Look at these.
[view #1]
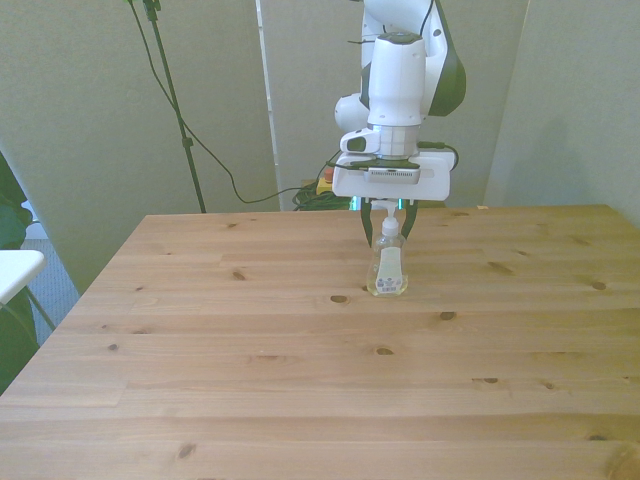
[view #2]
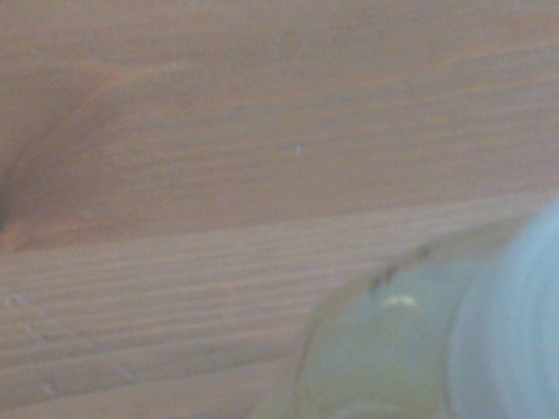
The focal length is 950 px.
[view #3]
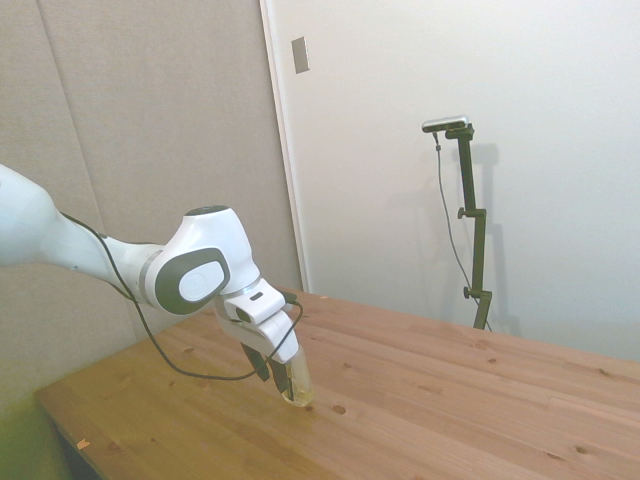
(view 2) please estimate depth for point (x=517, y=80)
about 238 millimetres
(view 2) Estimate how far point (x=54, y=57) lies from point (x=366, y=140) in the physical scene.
about 79 millimetres
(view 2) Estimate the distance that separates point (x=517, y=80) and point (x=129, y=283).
about 107 millimetres
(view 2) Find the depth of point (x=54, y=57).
about 240 millimetres
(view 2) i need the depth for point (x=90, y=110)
about 236 millimetres
